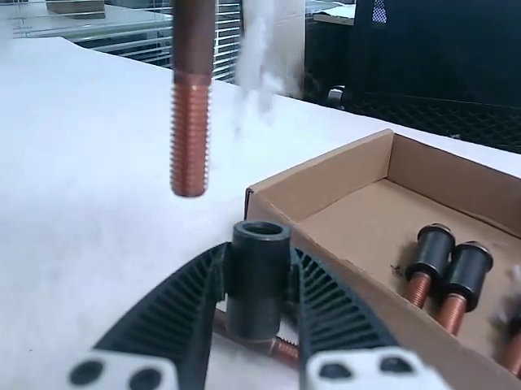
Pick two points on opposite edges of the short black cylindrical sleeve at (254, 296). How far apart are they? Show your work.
True size ≈ 4.2 cm
Opposite edges: (249, 342), (264, 221)
Apparent size = √((264 − 249)² + (342 − 221)²) = 122 px
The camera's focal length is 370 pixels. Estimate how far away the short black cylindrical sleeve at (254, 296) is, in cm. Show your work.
Depth = focal length × true size ÷ apparent size = 370 × 4.2 ÷ 122 = 12.7 cm
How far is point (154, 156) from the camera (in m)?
0.335
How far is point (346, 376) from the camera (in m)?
0.073
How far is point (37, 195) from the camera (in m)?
0.266
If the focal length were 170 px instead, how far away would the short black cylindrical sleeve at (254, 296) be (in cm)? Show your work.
Depth = focal length × true size ÷ apparent size = 170 × 4.2 ÷ 122 = 5.9 cm
